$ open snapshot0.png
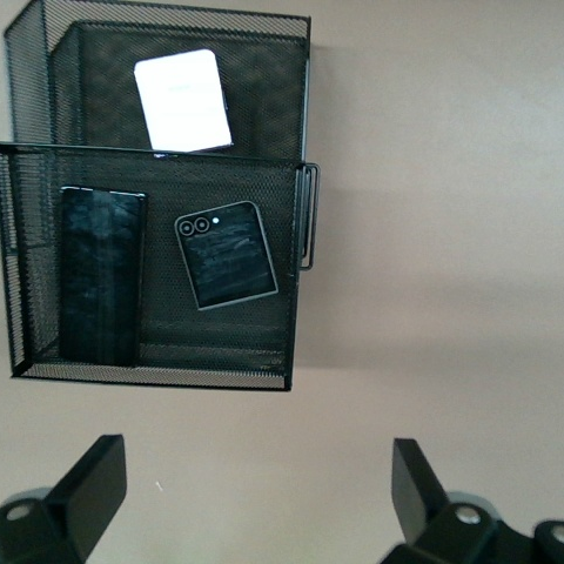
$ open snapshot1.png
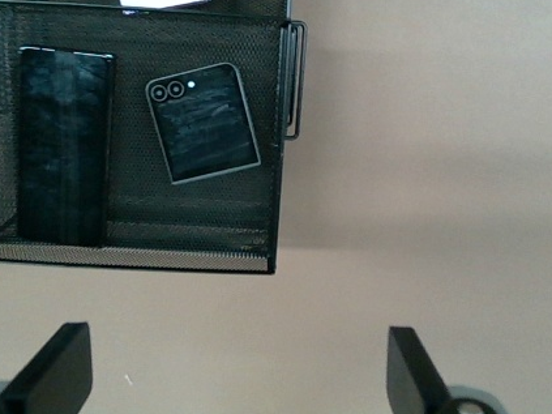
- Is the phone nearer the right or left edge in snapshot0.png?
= left
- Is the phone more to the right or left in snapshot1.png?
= left
